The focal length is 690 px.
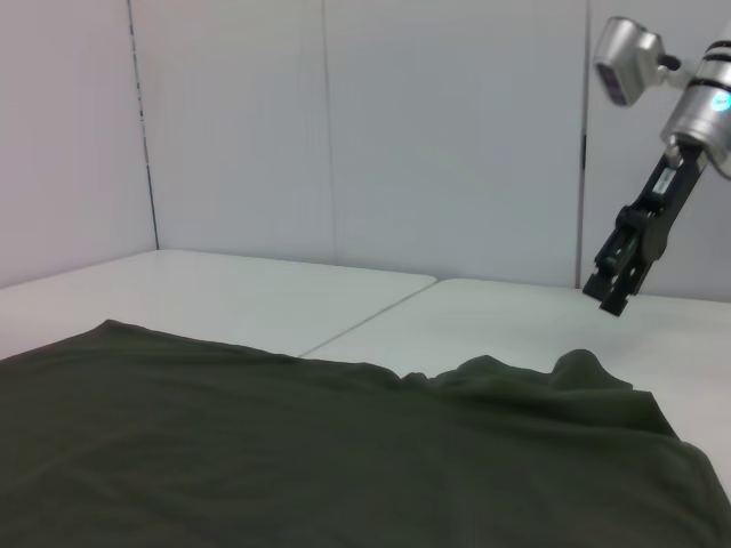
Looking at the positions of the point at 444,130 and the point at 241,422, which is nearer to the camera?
the point at 241,422

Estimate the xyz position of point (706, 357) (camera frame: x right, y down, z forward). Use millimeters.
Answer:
(333, 76, 670)

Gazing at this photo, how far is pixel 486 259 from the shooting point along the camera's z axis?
38.58 inches

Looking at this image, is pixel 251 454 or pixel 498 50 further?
pixel 498 50

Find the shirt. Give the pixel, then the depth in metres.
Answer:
(287, 458), 0.515 metres

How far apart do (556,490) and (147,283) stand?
2.416 ft

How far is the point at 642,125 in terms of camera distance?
0.836 meters

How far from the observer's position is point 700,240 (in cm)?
83.5

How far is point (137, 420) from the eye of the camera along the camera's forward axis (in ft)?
1.930

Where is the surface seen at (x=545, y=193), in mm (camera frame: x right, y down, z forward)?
(246, -111, 913)

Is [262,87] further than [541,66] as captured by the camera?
Yes

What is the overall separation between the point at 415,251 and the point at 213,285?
0.301m

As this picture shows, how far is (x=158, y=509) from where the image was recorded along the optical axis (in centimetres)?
45.8

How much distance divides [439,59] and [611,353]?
46.6 centimetres

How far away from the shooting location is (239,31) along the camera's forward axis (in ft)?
3.586

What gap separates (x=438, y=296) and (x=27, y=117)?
66.8cm

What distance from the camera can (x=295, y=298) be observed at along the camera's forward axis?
0.931m

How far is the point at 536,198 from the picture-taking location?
92.1cm
